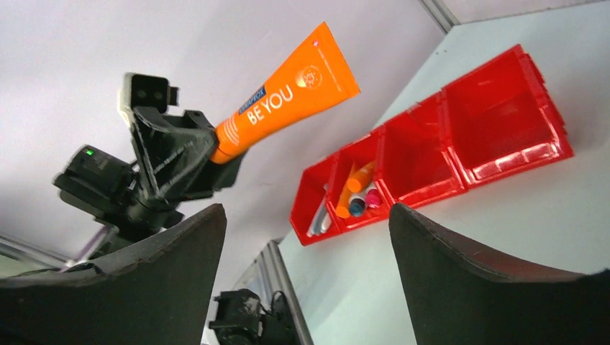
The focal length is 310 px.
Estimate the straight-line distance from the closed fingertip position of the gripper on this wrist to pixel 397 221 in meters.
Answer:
0.042

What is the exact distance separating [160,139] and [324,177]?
0.479m

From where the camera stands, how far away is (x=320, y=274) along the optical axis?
0.614 m

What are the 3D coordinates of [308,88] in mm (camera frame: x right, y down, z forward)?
(0, -52, 189)

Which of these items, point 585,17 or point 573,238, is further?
point 585,17

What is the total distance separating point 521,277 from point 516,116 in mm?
493

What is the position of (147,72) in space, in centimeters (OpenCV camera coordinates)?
(-33.7, -21.4, 64.5)

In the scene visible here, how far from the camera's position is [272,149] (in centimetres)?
77.7

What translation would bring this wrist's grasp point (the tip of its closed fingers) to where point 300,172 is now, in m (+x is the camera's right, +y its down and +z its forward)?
(-0.018, -0.022, 0.668)

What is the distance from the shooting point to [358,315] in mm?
483

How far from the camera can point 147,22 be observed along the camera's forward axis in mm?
616

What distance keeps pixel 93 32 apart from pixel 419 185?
681mm

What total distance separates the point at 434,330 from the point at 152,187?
10.58 inches

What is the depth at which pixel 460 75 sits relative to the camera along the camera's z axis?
0.628 meters

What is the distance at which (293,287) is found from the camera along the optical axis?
0.659m

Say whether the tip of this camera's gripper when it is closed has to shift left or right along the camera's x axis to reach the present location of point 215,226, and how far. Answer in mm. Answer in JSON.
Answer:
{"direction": "left", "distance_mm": 39}

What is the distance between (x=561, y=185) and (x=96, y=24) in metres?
0.807

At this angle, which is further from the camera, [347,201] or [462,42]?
[462,42]

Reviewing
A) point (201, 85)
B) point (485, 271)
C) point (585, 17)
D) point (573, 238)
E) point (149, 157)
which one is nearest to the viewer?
point (485, 271)

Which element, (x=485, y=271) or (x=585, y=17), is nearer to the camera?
(x=485, y=271)

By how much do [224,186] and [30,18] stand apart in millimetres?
577

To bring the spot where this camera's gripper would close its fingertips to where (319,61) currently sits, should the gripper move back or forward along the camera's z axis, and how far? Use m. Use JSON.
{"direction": "forward", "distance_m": 0.030}

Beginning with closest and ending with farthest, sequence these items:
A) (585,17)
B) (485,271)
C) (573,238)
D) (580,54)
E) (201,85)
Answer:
(485,271) → (573,238) → (580,54) → (585,17) → (201,85)

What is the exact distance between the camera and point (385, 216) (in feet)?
1.715

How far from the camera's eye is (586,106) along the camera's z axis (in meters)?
0.391

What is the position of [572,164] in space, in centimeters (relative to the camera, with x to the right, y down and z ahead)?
(31.6, -1.2, 36.4)

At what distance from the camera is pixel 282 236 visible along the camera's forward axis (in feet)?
2.844
